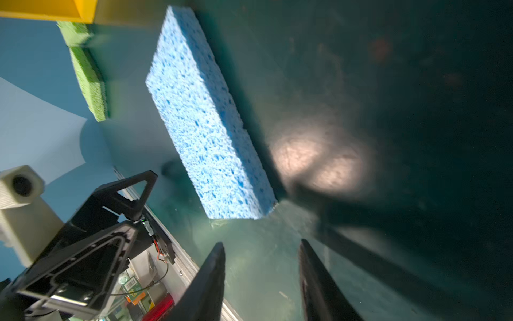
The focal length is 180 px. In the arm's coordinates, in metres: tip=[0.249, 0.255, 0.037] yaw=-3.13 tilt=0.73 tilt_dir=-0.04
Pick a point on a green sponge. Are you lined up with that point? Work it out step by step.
Green sponge: pixel (91, 84)
Going straight down, the gripper lands at: (284, 219)
Offset right in the image ≈ -0.362 m
Offset up in the image ≈ 0.051 m
Image right, in the arm's axes = (cos(yaw), sin(yaw)) = (cos(-3.13), sin(-3.13)) = (-1.000, -0.012)
Image up, in the arm's axes = (-sin(yaw), cos(yaw)) = (0.012, -1.000)
Move = offset right · image right + offset up · image up = -0.362 · (-1.000, -0.012) + 0.051 · (0.012, -1.000) = (0.363, -0.047) m
Target = tip + move = (0.249, 0.255) + (0.363, -0.047) = (0.612, 0.208) m
Distance to move = √(0.363² + (-0.047)²) = 0.366 m
Lined up (within 0.02 m)? 0.366 ≥ 0.02, so no
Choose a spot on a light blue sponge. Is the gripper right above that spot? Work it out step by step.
Light blue sponge: pixel (186, 84)
Going straight down, the gripper lands at: (284, 219)
Offset right in the image ≈ -0.066 m
Offset up in the image ≈ 0.073 m
Image right, in the arm's axes = (cos(yaw), sin(yaw)) = (cos(-3.13), sin(-3.13)) = (-1.000, -0.012)
Image up, in the arm's axes = (-sin(yaw), cos(yaw)) = (0.012, -1.000)
Move = offset right · image right + offset up · image up = -0.066 · (-1.000, -0.012) + 0.073 · (0.012, -1.000) = (0.067, -0.072) m
Target = tip + move = (0.249, 0.255) + (0.067, -0.072) = (0.316, 0.183) m
Distance to move = √(0.067² + (-0.072)²) = 0.098 m
Lined up (within 0.02 m)? 0.098 ≥ 0.02, so no
